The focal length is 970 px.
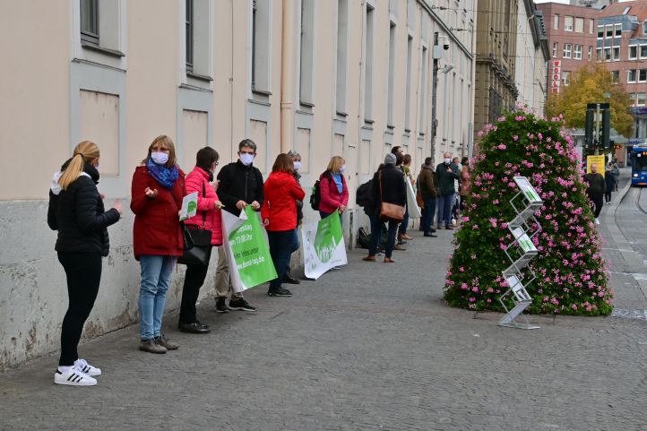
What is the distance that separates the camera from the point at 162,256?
779 cm

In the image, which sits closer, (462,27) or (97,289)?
(97,289)

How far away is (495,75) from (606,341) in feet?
139

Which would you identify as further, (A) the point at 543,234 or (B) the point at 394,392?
(A) the point at 543,234

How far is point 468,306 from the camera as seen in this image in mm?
10859

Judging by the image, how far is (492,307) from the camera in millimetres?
10719

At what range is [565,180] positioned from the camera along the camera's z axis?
10.7 metres

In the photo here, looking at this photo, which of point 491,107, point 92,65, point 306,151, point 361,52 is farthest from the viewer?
point 491,107

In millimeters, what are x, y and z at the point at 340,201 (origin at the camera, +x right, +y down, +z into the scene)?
(251, -217, 14711)

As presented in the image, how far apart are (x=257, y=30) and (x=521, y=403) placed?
8.60 m

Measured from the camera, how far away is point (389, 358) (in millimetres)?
7988

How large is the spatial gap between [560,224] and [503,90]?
4763cm

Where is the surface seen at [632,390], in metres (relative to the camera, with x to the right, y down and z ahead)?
(2.26, 1.28, 7.12)

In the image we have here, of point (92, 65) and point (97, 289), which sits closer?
point (97, 289)

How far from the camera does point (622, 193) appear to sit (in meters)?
62.1

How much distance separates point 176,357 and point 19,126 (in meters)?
2.17

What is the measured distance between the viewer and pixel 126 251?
9062 millimetres

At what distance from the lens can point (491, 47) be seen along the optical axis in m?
48.8

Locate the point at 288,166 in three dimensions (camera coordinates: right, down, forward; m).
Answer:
(-0.41, -0.58, 11.40)

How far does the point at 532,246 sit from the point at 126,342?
166 inches

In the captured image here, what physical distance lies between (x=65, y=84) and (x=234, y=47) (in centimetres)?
453

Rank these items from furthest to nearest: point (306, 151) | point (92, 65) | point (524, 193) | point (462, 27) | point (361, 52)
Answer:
1. point (462, 27)
2. point (361, 52)
3. point (306, 151)
4. point (524, 193)
5. point (92, 65)

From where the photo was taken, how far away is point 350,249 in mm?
18328
